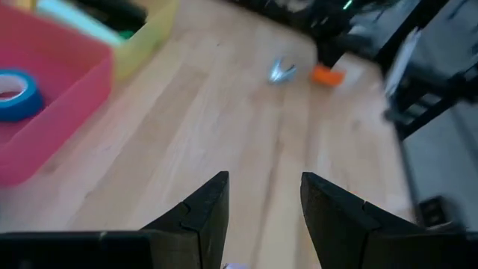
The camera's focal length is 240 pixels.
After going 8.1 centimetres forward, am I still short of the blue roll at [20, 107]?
yes
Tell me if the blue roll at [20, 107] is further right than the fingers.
no
